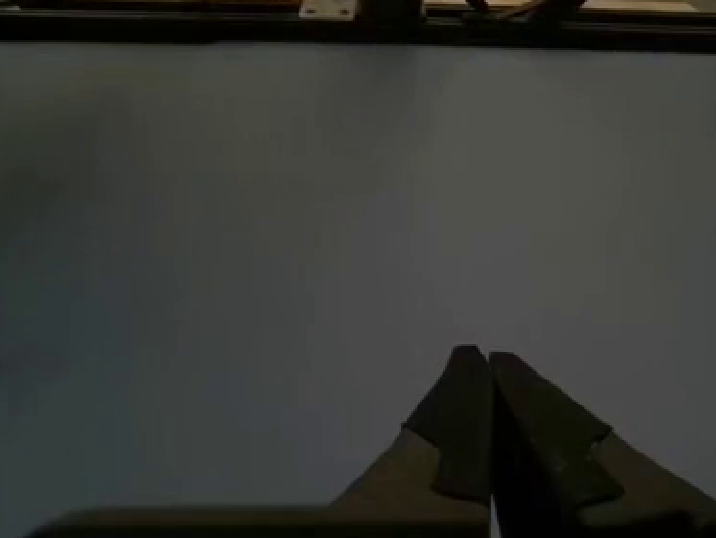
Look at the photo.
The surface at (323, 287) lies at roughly 30.0 cm from the camera.
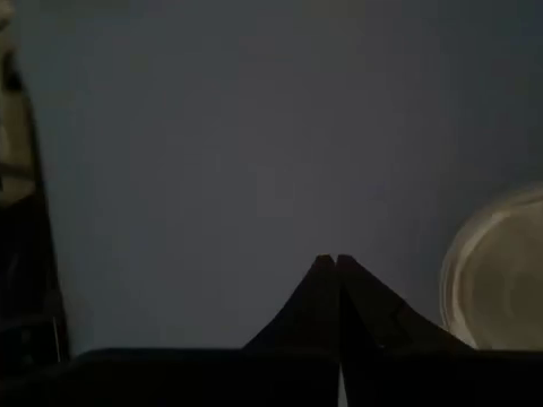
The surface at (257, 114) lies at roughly 22.6 cm from the camera.
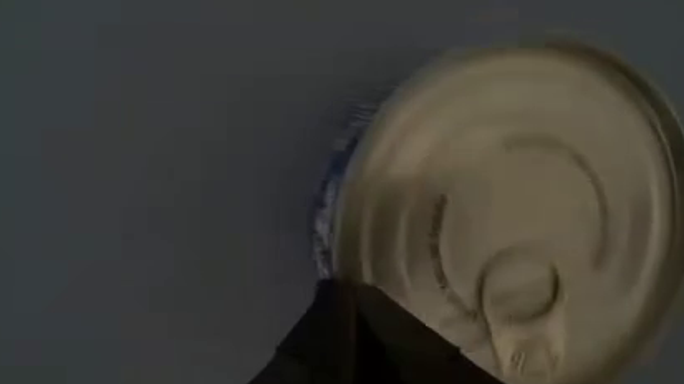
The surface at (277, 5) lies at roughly 13.9 cm from the camera.
